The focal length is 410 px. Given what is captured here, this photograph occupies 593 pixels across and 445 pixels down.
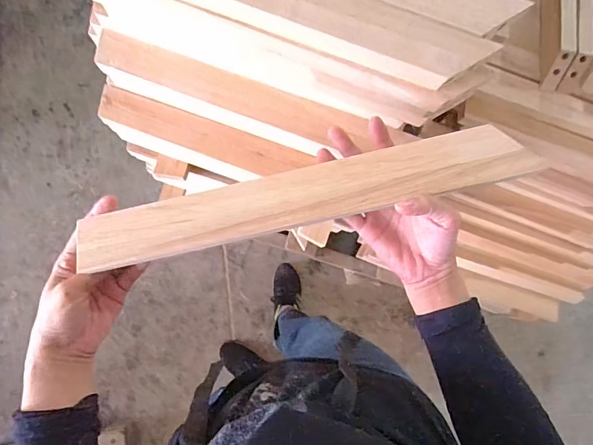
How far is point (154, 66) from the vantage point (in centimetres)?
52.1

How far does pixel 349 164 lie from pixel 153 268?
110.2 centimetres

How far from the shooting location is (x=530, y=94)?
2.481 ft

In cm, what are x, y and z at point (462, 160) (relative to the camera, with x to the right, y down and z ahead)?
(15.9, -6.0, 39.3)

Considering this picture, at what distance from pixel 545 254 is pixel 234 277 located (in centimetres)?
89.2

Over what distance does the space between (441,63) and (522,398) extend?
12.59 inches

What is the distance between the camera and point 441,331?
0.41 meters

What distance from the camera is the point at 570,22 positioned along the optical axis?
0.71 metres

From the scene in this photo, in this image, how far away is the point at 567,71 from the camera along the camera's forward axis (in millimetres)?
731

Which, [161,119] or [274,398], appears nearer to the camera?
[274,398]

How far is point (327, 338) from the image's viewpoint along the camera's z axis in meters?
0.75

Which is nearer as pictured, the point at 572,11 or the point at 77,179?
the point at 572,11

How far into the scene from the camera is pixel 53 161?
4.347 ft

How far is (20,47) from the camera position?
1.36 metres

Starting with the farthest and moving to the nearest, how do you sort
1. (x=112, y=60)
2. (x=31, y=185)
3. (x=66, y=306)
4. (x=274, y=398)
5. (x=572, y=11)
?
(x=31, y=185), (x=572, y=11), (x=112, y=60), (x=274, y=398), (x=66, y=306)

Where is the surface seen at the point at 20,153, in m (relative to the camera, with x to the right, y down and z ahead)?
(-0.898, -0.223, 1.336)

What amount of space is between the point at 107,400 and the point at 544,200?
1283mm

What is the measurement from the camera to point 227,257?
4.447ft

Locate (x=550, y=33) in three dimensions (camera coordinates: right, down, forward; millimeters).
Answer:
(454, -337, 733)

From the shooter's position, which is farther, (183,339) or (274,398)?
(183,339)

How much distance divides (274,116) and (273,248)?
0.86 m

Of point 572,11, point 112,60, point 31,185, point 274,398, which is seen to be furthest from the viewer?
point 31,185

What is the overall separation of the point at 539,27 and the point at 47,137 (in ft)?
4.57
